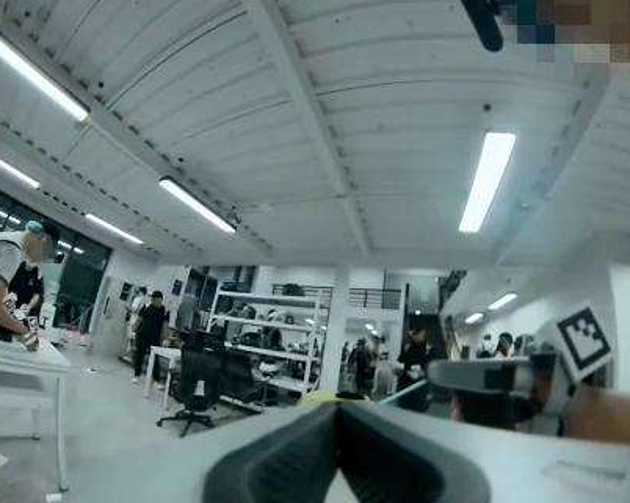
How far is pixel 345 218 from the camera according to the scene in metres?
3.344

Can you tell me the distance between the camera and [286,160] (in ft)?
8.246

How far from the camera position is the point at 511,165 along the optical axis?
1.849 meters

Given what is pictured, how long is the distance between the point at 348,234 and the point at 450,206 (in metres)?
1.574

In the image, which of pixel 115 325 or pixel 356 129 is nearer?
pixel 356 129

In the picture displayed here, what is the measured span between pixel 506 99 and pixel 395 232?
2.319m

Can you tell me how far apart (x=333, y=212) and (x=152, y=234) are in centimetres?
382.3

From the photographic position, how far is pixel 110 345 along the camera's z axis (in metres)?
4.030

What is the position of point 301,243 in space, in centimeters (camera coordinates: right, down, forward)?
(-24.2, -14.7, 432.5)

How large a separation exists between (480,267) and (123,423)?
205.14 inches

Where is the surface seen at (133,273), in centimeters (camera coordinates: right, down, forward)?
(-407.4, 37.5, 461.6)

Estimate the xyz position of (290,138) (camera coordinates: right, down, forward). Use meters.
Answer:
(-0.238, -1.098, 2.230)

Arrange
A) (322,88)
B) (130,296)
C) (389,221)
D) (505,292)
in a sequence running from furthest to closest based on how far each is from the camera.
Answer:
(130,296) → (505,292) → (389,221) → (322,88)

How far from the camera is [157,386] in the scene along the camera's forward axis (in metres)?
3.205

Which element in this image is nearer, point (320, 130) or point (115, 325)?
point (320, 130)

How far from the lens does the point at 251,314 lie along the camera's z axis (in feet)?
12.697

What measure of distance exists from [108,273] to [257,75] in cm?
509.8

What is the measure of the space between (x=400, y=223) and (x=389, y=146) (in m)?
1.355

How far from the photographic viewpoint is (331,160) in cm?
211.6

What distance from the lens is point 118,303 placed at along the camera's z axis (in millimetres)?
4329

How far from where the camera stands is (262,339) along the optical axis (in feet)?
11.969

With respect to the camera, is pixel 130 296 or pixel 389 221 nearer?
pixel 389 221

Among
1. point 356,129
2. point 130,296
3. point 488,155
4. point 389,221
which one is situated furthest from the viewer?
point 130,296
